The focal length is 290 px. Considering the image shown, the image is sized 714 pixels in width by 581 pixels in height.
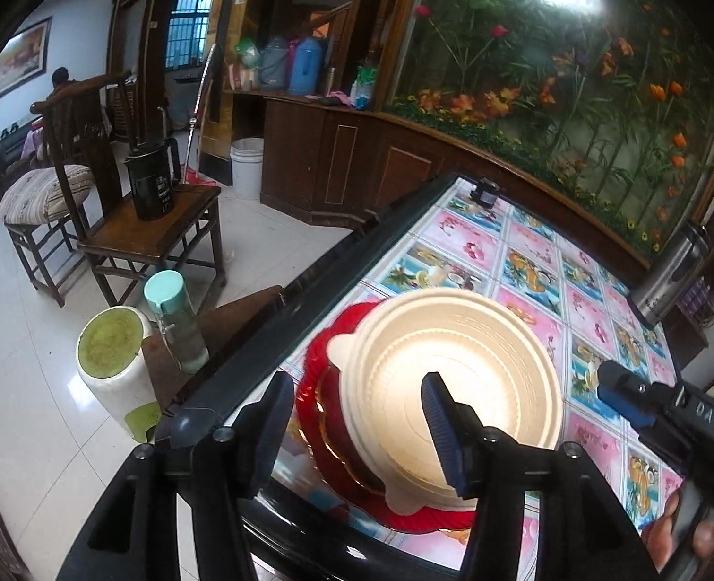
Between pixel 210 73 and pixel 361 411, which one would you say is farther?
pixel 210 73

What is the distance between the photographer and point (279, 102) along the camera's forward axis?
1279 millimetres

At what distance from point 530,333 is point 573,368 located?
22.2 centimetres

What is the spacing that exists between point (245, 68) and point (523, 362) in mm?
1906

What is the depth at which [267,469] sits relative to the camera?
0.245 ft

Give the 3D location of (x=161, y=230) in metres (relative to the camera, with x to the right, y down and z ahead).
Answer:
(-0.572, -0.183, 0.703)

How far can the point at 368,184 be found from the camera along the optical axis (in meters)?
1.523

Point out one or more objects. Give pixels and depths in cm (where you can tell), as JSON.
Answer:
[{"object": "cream bowl", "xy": [451, 389]}, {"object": "pale green cap", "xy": [164, 287], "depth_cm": 33.5}, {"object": "wooden chair", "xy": [148, 237], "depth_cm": 67.0}, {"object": "table", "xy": [323, 285], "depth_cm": 31.7}, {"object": "black jug", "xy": [150, 180], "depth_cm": 66.1}]

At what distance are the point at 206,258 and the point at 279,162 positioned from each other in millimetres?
684

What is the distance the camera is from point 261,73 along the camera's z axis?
124.5 cm

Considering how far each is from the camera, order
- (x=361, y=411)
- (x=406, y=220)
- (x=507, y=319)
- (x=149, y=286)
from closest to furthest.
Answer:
(x=361, y=411)
(x=507, y=319)
(x=149, y=286)
(x=406, y=220)

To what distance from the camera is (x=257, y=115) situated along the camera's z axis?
1643 millimetres

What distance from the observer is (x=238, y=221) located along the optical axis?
1.564 meters

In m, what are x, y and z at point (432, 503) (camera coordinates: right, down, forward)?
(0.037, 0.102, 0.110)

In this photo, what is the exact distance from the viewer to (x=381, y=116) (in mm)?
1243

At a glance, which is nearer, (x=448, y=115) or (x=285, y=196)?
(x=448, y=115)

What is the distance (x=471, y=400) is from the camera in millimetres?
176

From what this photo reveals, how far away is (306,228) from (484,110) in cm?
113.6
